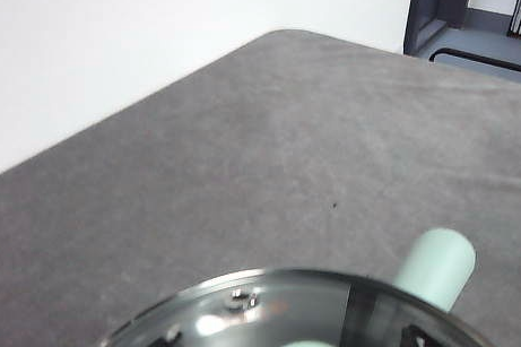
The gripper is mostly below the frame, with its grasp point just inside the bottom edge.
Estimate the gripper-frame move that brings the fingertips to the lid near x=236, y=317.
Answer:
2.3 centimetres to the left, 3.3 centimetres down, 6.8 centimetres forward
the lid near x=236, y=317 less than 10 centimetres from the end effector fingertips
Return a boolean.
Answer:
true
